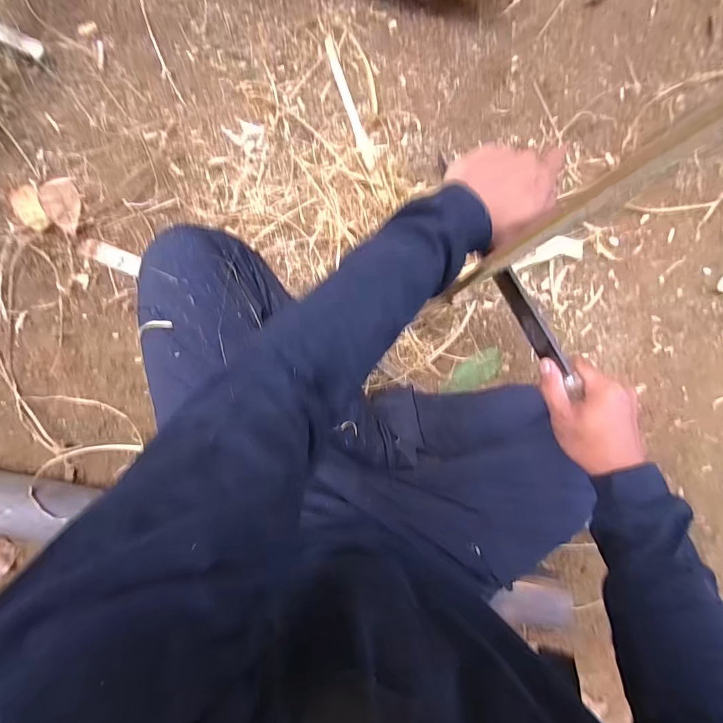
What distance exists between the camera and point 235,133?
64.5 cm

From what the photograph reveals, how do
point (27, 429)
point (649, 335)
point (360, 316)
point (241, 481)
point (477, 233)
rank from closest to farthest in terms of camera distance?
point (241, 481) < point (360, 316) < point (477, 233) < point (27, 429) < point (649, 335)

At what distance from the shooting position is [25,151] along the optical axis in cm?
64.1

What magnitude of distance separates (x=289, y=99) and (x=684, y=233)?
687 mm

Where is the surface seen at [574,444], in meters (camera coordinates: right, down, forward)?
(0.204, 0.081, 0.382)

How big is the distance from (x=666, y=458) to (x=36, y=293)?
1077 mm

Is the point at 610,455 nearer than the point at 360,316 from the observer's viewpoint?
No

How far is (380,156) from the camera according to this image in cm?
65.7

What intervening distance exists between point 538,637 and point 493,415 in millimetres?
431

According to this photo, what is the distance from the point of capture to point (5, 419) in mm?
630

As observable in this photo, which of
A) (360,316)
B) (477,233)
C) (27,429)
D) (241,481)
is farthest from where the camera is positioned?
(27,429)

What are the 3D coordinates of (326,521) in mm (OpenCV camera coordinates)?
(-37, 168, 405)

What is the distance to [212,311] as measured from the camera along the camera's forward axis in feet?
1.33

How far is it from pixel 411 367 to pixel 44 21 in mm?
770

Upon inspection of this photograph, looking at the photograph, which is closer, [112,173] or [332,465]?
[332,465]

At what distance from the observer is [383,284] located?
29.8cm

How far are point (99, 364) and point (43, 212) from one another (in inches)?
9.79

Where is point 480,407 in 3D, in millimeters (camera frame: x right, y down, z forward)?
(172, 69, 579)

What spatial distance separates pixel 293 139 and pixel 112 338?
0.43 m

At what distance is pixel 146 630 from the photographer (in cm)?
11.1

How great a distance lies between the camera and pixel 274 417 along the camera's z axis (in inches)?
8.75

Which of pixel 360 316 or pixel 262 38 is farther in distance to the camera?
pixel 262 38

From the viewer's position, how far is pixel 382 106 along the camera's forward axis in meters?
0.66
